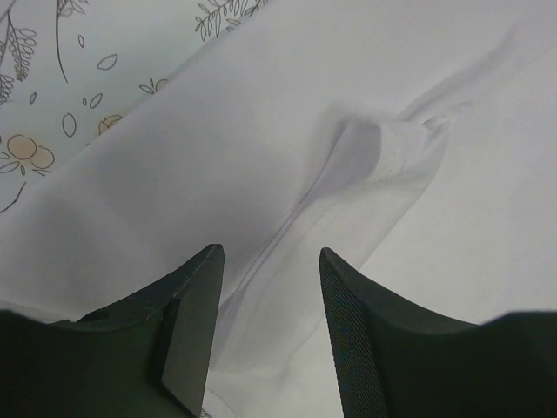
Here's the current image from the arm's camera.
Does the direction the gripper faces take it within 0.031 m of the white cloth at pixel (267, 156)? Write 1 for yes and 0 for no.
1
If the hand keeps moving straight where it points, how far until the fingertips are level with the white cloth at pixel (267, 156)? Tell me briefly.
Approx. 0.045 m.
